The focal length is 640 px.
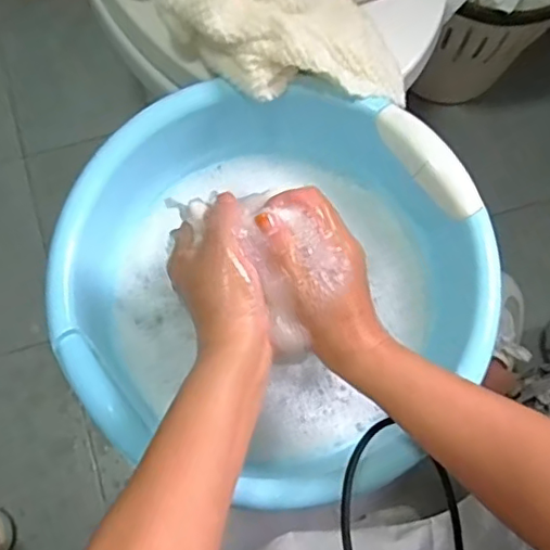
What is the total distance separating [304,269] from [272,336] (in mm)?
48

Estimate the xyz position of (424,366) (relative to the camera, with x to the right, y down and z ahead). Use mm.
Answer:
(97, 60, 413)

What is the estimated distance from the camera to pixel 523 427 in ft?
1.206

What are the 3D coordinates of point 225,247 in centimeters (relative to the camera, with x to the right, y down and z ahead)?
(-3.2, -1.6, 40.4)

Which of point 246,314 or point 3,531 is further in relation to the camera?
point 3,531

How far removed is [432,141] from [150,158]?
0.766 ft

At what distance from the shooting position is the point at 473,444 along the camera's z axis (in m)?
0.378

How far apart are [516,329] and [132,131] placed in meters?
0.634

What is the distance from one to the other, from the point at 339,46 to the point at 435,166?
127 mm

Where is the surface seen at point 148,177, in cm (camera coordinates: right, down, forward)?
(-10.9, -8.2, 55.1)

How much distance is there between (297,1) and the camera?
542mm

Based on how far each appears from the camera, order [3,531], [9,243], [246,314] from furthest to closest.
1. [9,243]
2. [3,531]
3. [246,314]

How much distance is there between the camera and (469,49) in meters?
0.896

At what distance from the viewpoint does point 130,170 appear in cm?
53.5

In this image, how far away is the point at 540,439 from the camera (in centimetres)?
36.1

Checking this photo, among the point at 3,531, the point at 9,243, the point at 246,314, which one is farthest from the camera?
the point at 9,243

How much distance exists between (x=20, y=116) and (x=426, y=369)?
859 mm

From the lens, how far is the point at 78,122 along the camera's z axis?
3.395 ft

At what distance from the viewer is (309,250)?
0.408 metres

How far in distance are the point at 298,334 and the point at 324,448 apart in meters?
0.146

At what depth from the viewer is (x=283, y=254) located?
0.408 metres

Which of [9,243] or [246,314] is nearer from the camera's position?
[246,314]
